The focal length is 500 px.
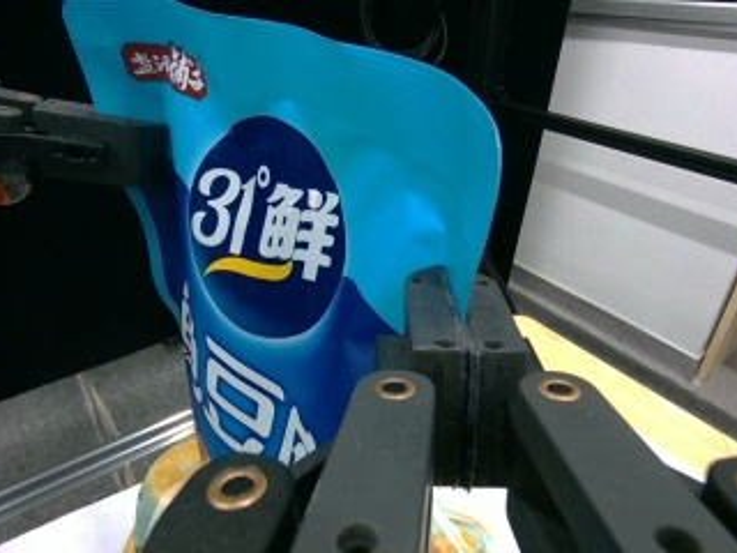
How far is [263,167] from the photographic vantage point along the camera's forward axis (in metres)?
0.16

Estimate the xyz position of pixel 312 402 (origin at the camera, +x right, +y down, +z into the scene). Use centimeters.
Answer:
(-1.9, 4.3, 17.2)

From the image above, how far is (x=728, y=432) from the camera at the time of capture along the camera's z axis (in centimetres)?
124.7

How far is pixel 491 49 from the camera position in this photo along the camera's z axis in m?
1.30

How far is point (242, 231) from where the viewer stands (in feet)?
0.57

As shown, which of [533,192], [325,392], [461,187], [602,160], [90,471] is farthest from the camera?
[533,192]

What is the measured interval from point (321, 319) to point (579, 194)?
1555 millimetres

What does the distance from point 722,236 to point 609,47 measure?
59.1cm

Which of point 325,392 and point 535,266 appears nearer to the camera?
point 325,392

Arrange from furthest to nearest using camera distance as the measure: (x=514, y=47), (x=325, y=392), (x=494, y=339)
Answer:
(x=514, y=47) > (x=325, y=392) > (x=494, y=339)

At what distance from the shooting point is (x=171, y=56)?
173 mm

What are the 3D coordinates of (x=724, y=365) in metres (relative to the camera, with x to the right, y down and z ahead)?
(1.099, 0.274, 1.465)

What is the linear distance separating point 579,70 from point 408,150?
1.54m

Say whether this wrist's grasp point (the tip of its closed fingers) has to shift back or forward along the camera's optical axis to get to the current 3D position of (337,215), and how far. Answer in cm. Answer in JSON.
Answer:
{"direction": "forward", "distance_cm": 3.0}

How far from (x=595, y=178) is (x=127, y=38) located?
152.6 centimetres

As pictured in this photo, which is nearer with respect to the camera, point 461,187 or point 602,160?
point 461,187

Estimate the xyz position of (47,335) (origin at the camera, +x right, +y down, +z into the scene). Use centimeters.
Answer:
(-76.9, 14.1, 124.9)

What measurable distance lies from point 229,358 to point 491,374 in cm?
13.5

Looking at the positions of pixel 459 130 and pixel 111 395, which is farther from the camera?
pixel 111 395

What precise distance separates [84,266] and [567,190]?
1375mm

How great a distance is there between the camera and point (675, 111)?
1.24 m

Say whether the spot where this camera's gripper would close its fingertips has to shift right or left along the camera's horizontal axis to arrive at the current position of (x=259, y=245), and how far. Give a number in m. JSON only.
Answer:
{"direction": "left", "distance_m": 0.053}

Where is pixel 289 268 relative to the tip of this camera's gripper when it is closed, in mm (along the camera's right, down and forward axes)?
(-42, -9, 53)

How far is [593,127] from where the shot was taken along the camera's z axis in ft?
3.71

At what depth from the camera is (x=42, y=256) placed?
45.76 inches

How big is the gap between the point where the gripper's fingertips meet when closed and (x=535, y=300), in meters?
1.75

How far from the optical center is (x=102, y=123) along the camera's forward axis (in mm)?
175
